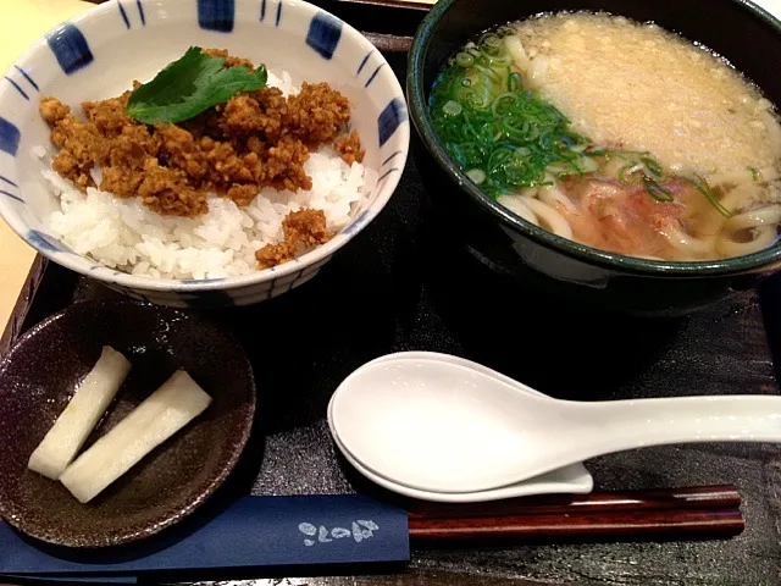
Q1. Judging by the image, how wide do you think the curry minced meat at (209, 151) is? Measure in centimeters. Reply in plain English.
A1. A grasp on the curry minced meat at (209, 151) requires a jaw opening of about 5.9 centimeters.

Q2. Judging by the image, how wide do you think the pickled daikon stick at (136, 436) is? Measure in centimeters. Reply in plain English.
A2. A grasp on the pickled daikon stick at (136, 436) requires a jaw opening of about 1.4 centimeters.

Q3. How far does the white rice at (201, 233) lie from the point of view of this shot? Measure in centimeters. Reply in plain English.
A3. The distance from the camera to the white rice at (201, 233) is 35.1 centimeters.

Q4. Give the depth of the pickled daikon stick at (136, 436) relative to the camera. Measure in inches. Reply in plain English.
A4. The camera sees the pickled daikon stick at (136, 436) at a depth of 13.4 inches.

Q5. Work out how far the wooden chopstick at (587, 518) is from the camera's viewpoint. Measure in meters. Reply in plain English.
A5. The range from the camera to the wooden chopstick at (587, 518) is 0.340 meters.

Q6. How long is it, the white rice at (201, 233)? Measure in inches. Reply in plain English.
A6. The estimate for the length of the white rice at (201, 233) is 4.5 inches.

